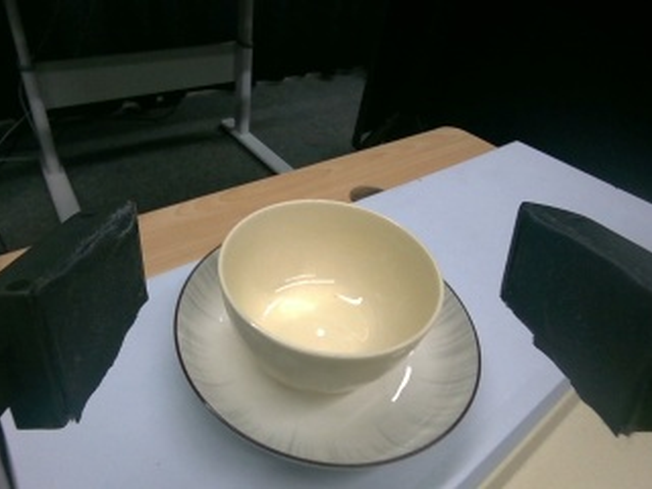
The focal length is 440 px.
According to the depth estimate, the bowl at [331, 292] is 30.4 cm from the camera.
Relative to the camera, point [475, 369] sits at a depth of 25.5 cm.
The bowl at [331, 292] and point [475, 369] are 10.2 cm apart.
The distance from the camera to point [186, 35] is 180.6 cm.
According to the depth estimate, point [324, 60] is 244.4 cm from the camera.
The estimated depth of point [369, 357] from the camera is 19.7 cm.
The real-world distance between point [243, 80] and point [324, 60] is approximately 93.5 cm.
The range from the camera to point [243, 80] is 165.6 cm.
